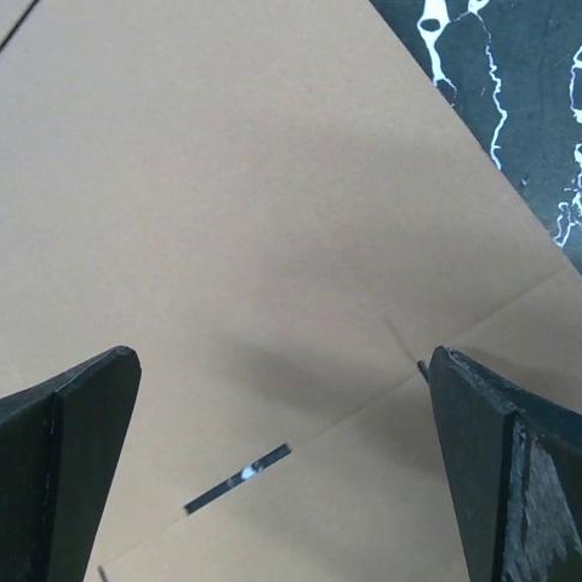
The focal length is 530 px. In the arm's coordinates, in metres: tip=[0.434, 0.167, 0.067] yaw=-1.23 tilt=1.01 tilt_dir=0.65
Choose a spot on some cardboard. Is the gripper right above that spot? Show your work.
Cardboard: pixel (205, 190)
Where the gripper would land: (345, 351)
Error right in the image ≈ -0.061 m
Error up in the image ≈ 0.066 m
Image right, in the arm's axes = (cos(yaw), sin(yaw)) = (cos(-1.23), sin(-1.23)) = (0.334, -0.942)
Image up, in the arm's axes = (-sin(yaw), cos(yaw)) = (0.942, 0.334)
Move = error right × image right + error up × image up = -0.061 × (0.334, -0.942) + 0.066 × (0.942, 0.334) = (0.042, 0.080) m
Goal = tip + move = (0.434, 0.167) + (0.042, 0.080) = (0.476, 0.247) m
Distance to move = √(0.042² + 0.080²) = 0.090 m
Lined up (within 0.02 m)? 0.090 ≥ 0.02, so no
